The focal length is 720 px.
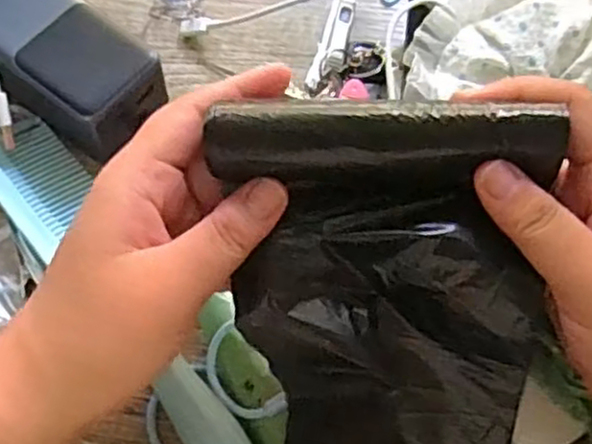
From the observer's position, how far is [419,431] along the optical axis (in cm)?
28.7

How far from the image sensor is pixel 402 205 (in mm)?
265

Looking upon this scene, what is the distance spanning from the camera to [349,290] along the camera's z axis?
0.274 m

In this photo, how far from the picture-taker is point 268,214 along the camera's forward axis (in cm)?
26.1

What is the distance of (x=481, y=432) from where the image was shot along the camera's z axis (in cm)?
29.1

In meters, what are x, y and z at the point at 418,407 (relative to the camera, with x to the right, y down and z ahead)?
(0.048, 0.071, 0.286)

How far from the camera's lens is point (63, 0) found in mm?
363

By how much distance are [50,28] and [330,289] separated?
202 mm

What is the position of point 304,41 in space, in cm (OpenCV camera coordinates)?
(0.5, -10.7, 41.9)

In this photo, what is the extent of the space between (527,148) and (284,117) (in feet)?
0.285

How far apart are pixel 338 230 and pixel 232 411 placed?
0.346ft

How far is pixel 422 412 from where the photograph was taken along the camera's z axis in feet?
0.941

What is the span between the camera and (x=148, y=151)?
0.258 metres

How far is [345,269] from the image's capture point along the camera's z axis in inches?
10.72

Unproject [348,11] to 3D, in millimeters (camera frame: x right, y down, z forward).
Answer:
(31, -122, 410)
